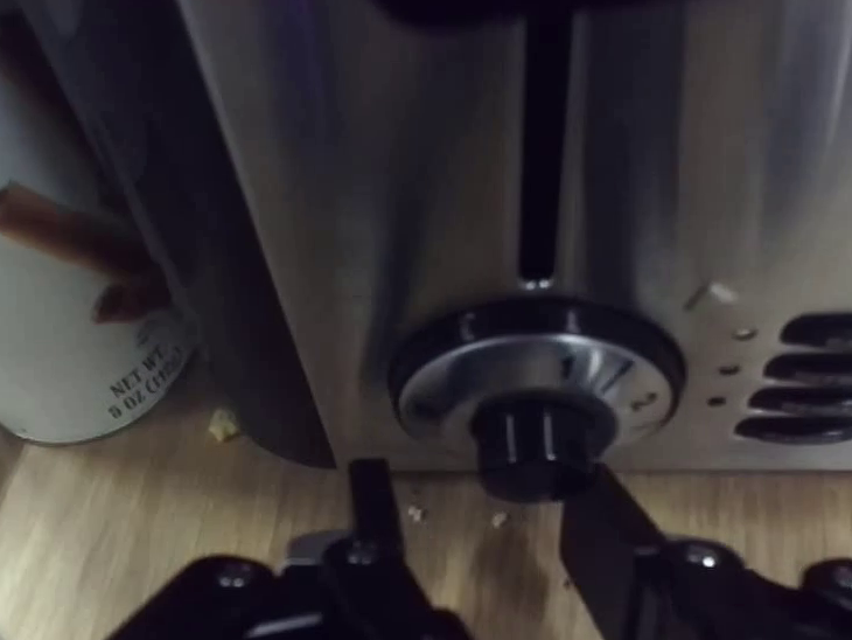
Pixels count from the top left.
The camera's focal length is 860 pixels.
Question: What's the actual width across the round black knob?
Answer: Roughly 2.4cm

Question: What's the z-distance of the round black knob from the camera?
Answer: Roughly 14.2cm

